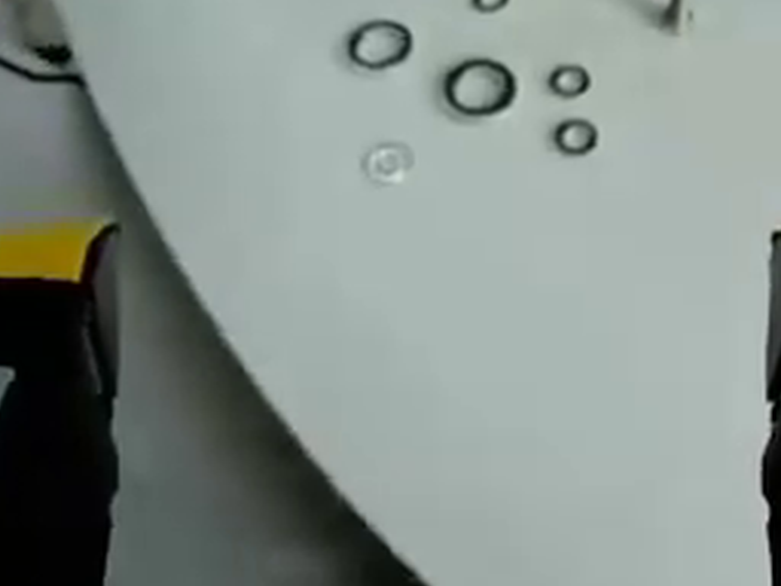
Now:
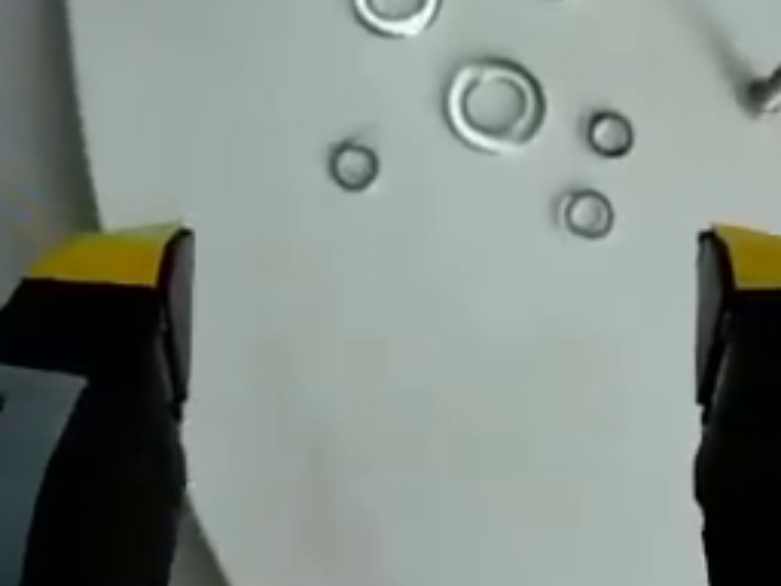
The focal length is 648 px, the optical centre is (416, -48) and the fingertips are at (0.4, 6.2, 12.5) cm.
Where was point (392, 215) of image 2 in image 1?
[425, 188]
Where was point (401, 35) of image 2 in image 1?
[389, 70]
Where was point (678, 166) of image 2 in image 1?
[631, 86]
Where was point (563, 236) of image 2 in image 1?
[560, 158]
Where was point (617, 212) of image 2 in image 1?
[596, 128]
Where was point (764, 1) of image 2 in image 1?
out of view
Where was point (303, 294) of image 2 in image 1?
[376, 267]
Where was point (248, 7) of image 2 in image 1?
[264, 87]
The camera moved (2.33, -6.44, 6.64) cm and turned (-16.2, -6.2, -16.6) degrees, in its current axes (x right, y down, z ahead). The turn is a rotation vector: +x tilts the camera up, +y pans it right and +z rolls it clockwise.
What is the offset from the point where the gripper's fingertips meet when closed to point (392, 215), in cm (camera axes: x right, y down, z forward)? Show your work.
Match in image 1: (425, 188)
Lens distortion: large, but it has little effect on this depth
Corrected for the turn = (425, 188) rotated by (16.2, 6.2, 16.6) degrees = (454, 1)
Parallax in y = 1 - 215 = -214 px
Pixels from centre = 1 - (-48) = 49 px
Depth = (focal length * move down - pixels from centre * move ahead) / parallax = (648 * (-6.44) - 49 * 6.64) / (-214) = (-4173.12 - 325.36) / (-214) = -4498.48 / (-214) = 21.0 cm
Right of the camera ≈ -0.9 cm
Down from the camera ≈ 9.0 cm
Offset = (right, down, depth) - fingertips = (-0.9, 9.0, 21.0) - (0.4, 6.2, 12.5) = (-1.3, 2.8, 8.5) cm
Would the fingertips close on that exact spot? no
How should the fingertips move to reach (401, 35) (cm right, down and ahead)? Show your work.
Match in image 1: (389, 70)
Lens distortion: small
Corrected for the turn = (389, 70) rotated by (16.2, 6.2, 16.6) degrees = (453, -115)
Parallax in y = -115 - 35 = -150 px
Pixels from centre = -115 - (-48) = -67 px
Depth = (focal length * move down - pixels from centre * move ahead) / parallax = (648 * (-6.44) - (-67) * 6.64) / (-150) = (-4173.12 - (-444.88)) / (-150) = -3728.24 / (-150) = 24.9 cm
Right of the camera = (x - centre x) * depth / focal length = (401 - 416) * 24.9 / 648 = -0.6 cm
Down from the camera = (y - centre y) * depth / focal length = (35 - (-48)) * 24.9 / 648 = 3.2 cm
Offset = (right, down, depth) - fingertips = (-0.6, 3.2, 24.9) - (0.4, 6.2, 12.5) = (-1.0, -3.0, 12.4) cm
Would the fingertips close on that exact spot? no
